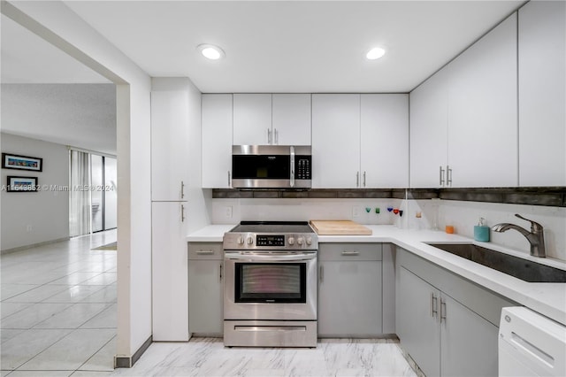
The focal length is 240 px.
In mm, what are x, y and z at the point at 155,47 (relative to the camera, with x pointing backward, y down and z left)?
(-1634, -975, 884)

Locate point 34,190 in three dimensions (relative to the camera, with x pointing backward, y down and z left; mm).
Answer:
(-5266, 49, 5547)

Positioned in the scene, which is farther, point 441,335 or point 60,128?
point 60,128

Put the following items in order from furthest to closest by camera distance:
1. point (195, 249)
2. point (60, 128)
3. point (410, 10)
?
point (60, 128) > point (195, 249) > point (410, 10)

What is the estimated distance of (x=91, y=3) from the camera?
124 cm

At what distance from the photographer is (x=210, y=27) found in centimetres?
143

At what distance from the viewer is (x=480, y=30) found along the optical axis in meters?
1.43

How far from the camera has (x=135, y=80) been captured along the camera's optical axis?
185cm

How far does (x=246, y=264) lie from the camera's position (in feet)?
6.69

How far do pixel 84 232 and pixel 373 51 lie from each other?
8.36 meters

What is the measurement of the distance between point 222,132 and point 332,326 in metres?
2.09

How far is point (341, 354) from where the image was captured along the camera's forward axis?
6.37 feet

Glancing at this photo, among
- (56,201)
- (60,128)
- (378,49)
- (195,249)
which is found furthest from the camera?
(56,201)

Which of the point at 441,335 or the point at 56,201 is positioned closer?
the point at 441,335

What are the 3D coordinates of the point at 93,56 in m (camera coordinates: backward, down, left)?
(-1.46, -0.82, 1.17)

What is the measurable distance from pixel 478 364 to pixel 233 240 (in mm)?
1679

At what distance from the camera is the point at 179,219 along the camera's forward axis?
205cm

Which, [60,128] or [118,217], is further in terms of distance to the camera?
[60,128]

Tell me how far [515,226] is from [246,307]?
1962 millimetres

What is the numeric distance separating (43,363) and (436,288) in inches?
116

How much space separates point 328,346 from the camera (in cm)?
204

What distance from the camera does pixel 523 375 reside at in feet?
2.74

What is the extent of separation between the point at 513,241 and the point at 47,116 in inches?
234
